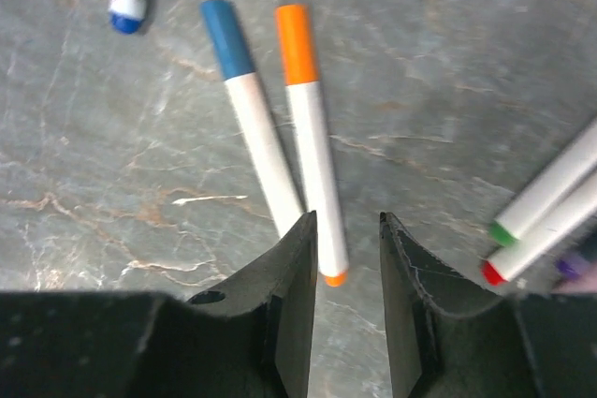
How far should the jaws open to grab the orange cap at x=293, y=22, in cm? Answer in a sentence. Answer: Edge to edge, the orange cap at x=293, y=22 spans 1.2 centimetres.
If I drew a straight line from the orange cap at x=293, y=22 to the blue cap at x=219, y=14, how long would it be, in cm? Answer in a sentence. Answer: The distance from the orange cap at x=293, y=22 to the blue cap at x=219, y=14 is 2.9 centimetres.
Okay, the blue cap at x=219, y=14 versus the purple pen at x=575, y=264: which one's closer to the camera? Answer in a sentence. Answer: For the blue cap at x=219, y=14 versus the purple pen at x=575, y=264, closer to the camera is the blue cap.
What does the orange cap at x=293, y=22 measure lengthwise, in cm? Answer in a sentence. Answer: The longest measurement of the orange cap at x=293, y=22 is around 3.0 centimetres.
